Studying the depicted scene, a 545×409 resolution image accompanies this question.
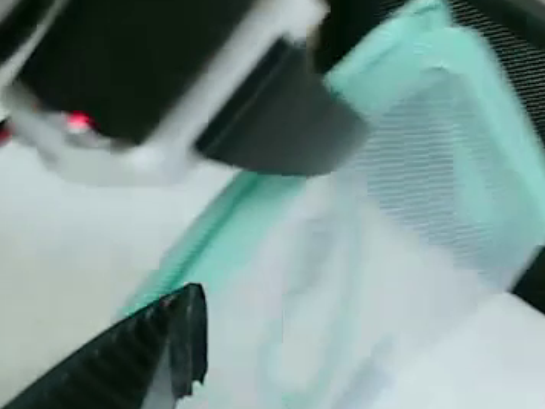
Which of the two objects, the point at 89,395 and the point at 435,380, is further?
the point at 435,380

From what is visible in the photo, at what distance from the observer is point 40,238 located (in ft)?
1.295

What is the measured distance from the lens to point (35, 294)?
0.362 meters

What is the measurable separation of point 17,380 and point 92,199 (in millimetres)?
144

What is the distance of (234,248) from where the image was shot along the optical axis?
183 mm

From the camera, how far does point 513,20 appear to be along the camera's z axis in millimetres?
526

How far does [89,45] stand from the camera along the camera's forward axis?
116 mm

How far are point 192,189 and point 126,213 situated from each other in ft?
0.205

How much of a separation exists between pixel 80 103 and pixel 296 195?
3.20 inches

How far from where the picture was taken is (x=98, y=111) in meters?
0.118

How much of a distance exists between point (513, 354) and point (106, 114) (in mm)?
424

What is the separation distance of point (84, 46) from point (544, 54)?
0.485 m

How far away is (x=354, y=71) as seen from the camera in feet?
0.593

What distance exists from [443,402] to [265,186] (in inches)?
11.19

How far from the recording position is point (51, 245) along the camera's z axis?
1.288 feet

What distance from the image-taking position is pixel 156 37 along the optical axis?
0.115 m

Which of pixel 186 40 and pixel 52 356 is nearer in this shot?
pixel 186 40

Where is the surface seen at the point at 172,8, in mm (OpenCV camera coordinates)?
(-17, -32, 113)

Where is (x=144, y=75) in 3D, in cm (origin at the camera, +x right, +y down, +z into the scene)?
(-2.2, -2.2, 11.6)

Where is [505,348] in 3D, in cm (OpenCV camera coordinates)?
(15.9, 9.8, 48.0)
